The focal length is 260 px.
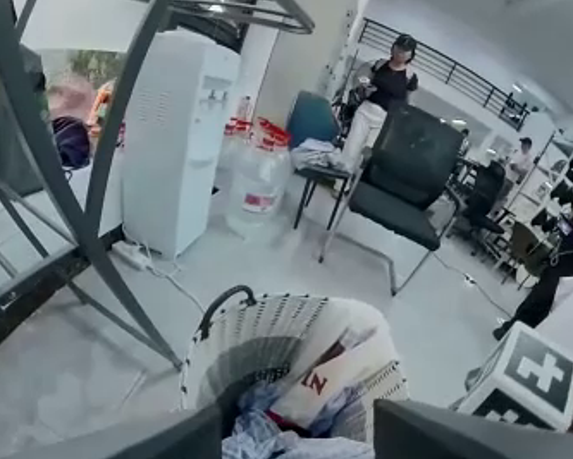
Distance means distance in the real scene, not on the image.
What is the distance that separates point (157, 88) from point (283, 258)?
3.125 feet

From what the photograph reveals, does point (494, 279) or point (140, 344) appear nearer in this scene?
point (140, 344)

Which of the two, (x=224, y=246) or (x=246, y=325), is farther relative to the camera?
(x=224, y=246)

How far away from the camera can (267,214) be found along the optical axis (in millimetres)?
1444

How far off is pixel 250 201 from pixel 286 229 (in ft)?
1.271

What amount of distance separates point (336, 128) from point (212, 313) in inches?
71.06

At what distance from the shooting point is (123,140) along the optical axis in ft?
2.954

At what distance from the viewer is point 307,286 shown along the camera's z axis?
1.239 metres

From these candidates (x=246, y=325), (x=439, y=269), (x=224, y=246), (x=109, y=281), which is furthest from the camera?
(x=439, y=269)

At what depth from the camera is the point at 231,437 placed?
1.685 feet

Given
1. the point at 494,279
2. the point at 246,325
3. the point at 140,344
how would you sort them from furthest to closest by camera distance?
the point at 494,279, the point at 140,344, the point at 246,325

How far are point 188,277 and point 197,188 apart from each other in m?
0.373

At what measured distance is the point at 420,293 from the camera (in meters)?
1.554

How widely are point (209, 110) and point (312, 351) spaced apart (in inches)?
33.94

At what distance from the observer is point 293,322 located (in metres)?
0.555

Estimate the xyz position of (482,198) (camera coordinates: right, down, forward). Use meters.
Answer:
(2.512, -0.487, 2.919)

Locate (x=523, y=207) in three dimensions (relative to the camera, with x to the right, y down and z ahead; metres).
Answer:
(3.152, -0.433, 2.786)

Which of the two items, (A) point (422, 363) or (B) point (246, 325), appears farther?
(A) point (422, 363)

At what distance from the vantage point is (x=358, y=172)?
3.981 feet

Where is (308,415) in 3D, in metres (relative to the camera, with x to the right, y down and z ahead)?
(0.054, 0.449, 0.527)

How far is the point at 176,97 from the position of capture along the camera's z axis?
79.7cm

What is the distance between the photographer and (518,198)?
2.907 metres

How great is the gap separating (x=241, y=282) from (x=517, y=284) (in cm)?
353.0
